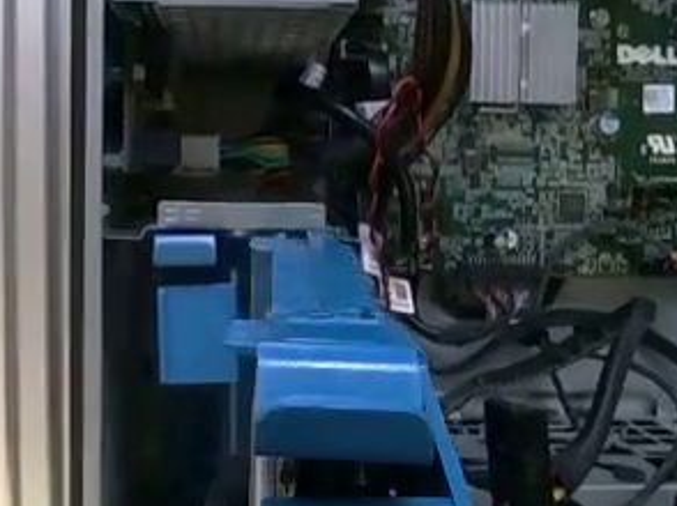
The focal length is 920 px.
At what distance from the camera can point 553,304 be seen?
40.1 centimetres

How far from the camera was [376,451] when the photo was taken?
107 mm

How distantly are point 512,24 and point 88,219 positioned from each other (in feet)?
0.720

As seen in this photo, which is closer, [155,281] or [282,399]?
[282,399]

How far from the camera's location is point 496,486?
0.197 meters

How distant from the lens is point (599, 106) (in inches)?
15.12

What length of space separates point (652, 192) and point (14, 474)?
295mm

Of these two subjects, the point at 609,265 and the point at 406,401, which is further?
the point at 609,265

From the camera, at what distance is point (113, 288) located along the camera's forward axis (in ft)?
0.808

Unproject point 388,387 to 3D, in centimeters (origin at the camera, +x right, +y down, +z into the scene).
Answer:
(0.6, 1.6, 10.9)

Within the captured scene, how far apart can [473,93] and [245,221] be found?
0.166 m

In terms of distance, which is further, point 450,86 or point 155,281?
point 450,86

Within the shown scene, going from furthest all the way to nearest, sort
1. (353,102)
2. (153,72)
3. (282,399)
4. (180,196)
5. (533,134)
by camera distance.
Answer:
1. (533,134)
2. (353,102)
3. (180,196)
4. (153,72)
5. (282,399)

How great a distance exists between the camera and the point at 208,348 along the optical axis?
0.238 m

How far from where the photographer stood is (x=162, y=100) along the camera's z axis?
0.266 m

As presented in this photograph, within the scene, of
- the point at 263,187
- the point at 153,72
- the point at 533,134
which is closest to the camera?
the point at 153,72

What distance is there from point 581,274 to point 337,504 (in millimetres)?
308

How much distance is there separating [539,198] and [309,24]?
167 millimetres

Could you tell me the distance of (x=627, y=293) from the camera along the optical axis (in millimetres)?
408

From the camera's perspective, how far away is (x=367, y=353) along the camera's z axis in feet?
0.380

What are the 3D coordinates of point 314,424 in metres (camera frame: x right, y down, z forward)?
(-0.003, 0.020, 0.106)

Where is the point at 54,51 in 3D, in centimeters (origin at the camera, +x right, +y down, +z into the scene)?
(-12.1, -8.6, 37.5)

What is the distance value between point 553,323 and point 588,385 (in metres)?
0.035
